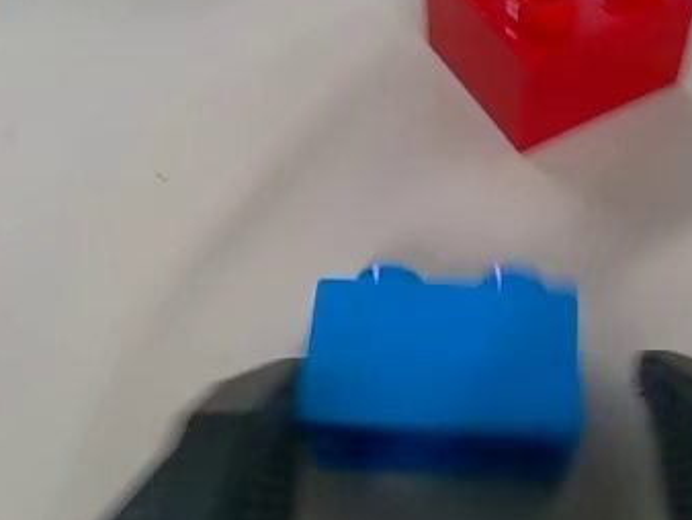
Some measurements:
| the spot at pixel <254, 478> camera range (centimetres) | 8.3 |
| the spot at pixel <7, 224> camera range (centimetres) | 14.0 |
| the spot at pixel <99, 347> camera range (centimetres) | 12.2 |
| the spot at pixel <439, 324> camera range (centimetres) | 10.7 |
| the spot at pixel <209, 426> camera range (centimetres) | 8.6 |
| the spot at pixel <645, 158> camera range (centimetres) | 12.8 |
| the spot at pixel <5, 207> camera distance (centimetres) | 14.3 |
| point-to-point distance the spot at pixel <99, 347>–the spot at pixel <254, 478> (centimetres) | 4.8 |
